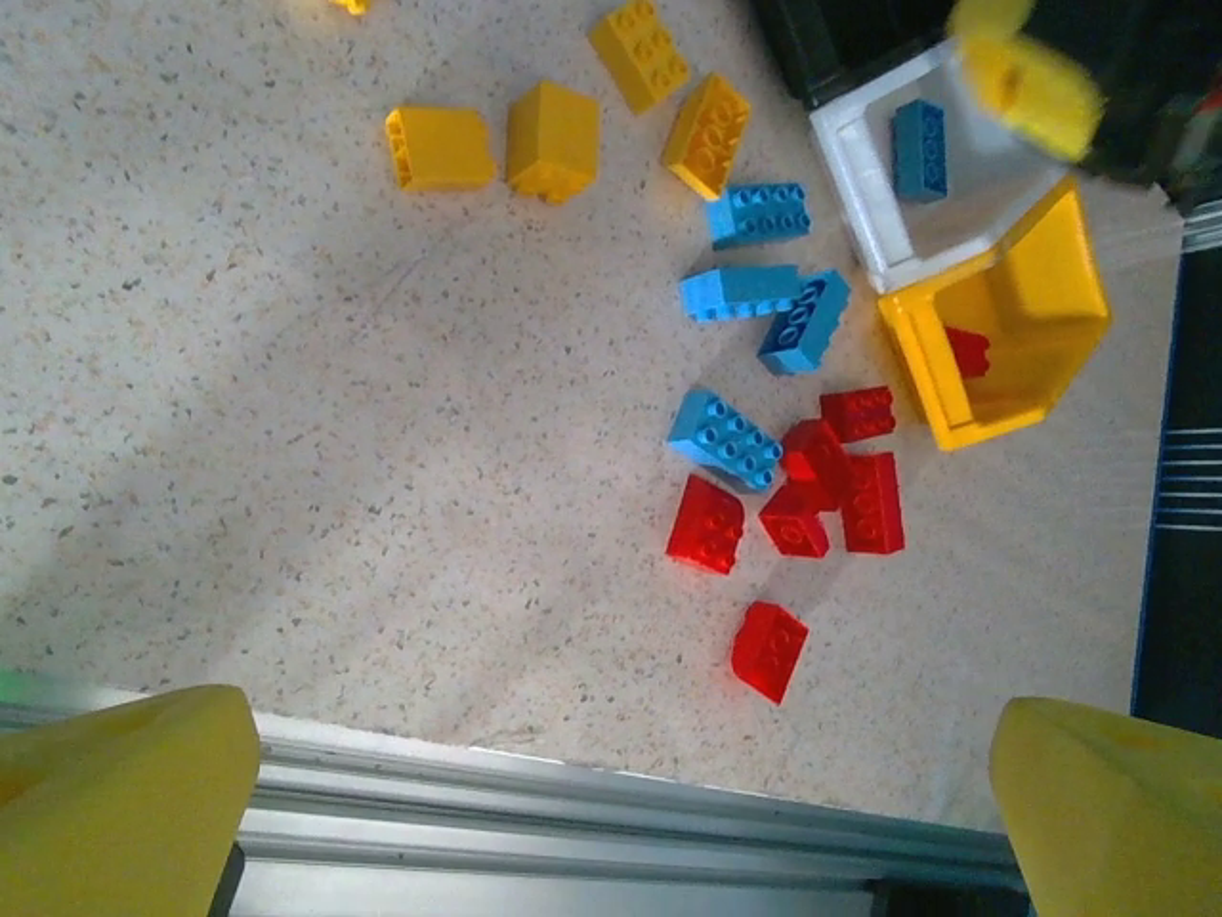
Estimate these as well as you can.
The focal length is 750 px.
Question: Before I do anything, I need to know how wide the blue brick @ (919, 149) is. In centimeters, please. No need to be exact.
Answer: 4

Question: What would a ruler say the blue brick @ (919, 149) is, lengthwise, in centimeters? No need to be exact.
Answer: 7

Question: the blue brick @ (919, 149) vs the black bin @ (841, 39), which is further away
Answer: blue brick

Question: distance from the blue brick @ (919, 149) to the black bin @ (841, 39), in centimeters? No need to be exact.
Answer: 11

